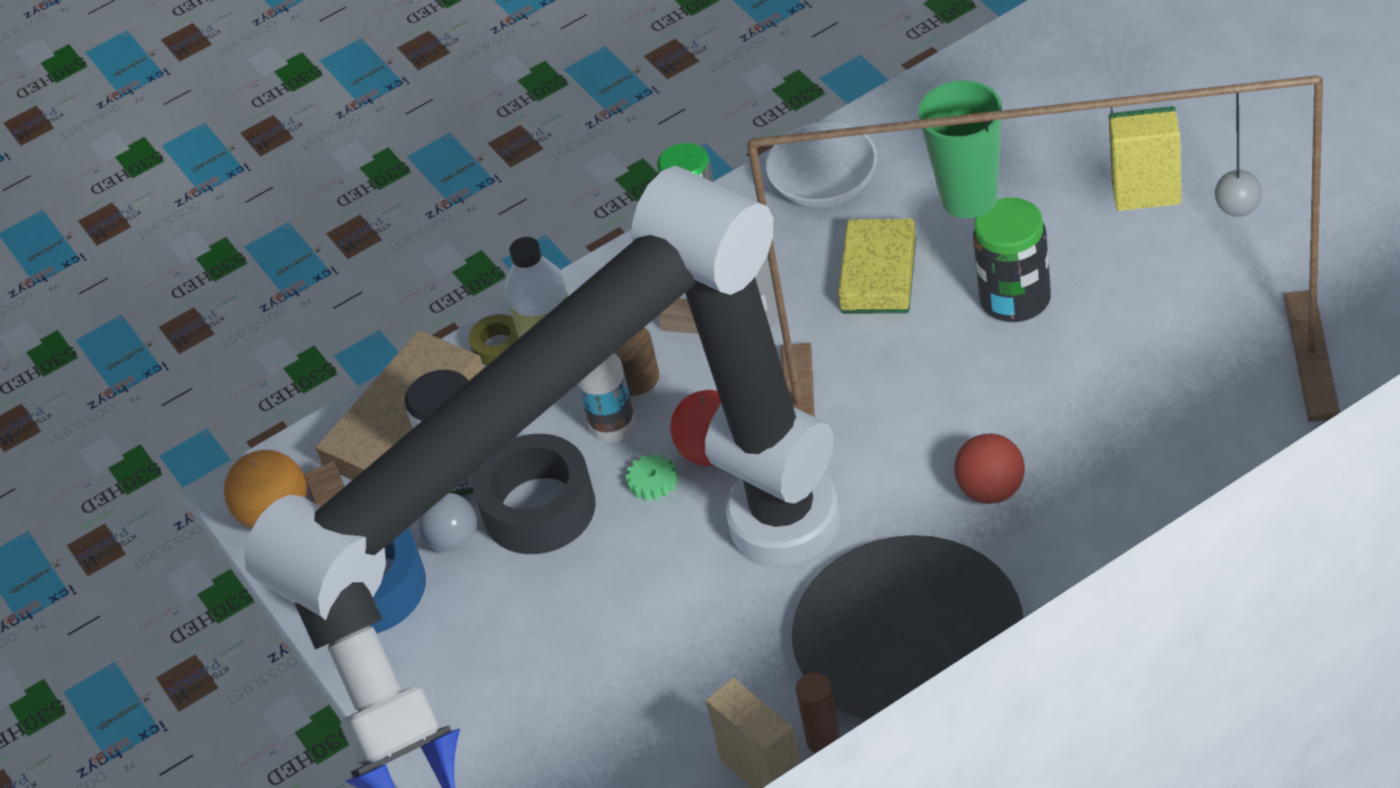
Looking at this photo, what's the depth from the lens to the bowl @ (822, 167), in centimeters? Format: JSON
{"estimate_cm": 304}

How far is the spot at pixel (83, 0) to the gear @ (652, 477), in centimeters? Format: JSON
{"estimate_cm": 234}

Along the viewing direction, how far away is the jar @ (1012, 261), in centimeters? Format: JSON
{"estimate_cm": 279}

